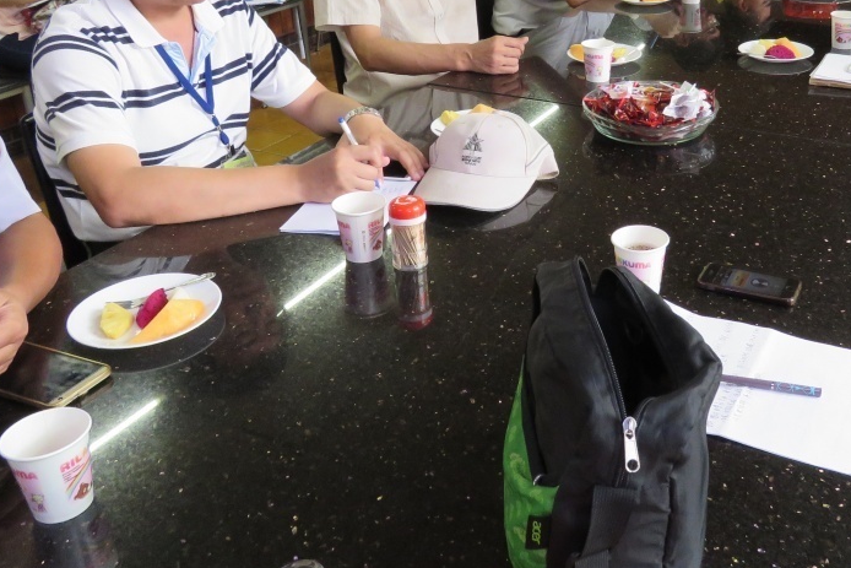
> Depth estimate for the white plate with fruit at 158,320, please. I need it in mm. Format: JSON
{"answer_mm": 1113}
> Which one is more distant from the lens: the white paper document at 796,416 or the white baseball cap at 486,161? Format: JSON
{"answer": "white baseball cap"}
> Range to the black backpack? I need it in mm. Format: JSON
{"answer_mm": 740}
